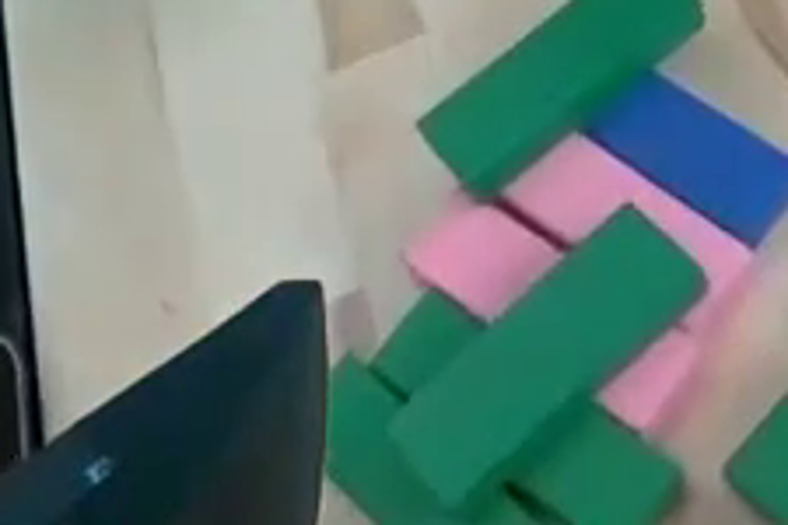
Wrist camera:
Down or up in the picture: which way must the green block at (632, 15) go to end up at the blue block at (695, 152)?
Down

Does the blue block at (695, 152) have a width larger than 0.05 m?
Nope

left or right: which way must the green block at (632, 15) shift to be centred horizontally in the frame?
Left

